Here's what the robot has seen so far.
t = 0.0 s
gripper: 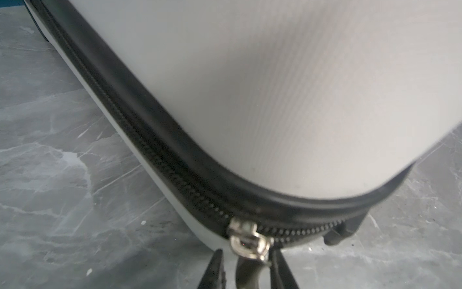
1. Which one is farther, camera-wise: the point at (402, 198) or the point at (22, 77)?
The point at (22, 77)
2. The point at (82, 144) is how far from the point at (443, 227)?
Approx. 338 millimeters
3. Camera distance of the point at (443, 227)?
Approx. 183 millimeters
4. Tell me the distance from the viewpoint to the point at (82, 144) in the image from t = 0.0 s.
Approx. 213 millimeters
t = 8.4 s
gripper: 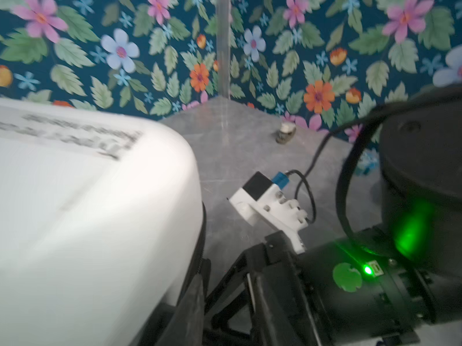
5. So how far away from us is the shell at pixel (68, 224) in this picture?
Approx. 85 millimeters
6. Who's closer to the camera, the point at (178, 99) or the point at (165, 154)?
The point at (165, 154)
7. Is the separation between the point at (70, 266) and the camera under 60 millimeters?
No
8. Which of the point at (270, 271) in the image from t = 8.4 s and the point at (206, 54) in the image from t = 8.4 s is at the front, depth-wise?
The point at (270, 271) in the image from t = 8.4 s
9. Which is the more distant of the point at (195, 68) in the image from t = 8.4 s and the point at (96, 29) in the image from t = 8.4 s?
The point at (195, 68) in the image from t = 8.4 s
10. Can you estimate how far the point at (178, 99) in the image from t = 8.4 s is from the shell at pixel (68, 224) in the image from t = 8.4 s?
Approx. 650 millimeters
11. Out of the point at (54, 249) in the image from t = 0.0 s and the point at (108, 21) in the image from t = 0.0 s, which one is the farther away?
The point at (54, 249) in the image from t = 0.0 s
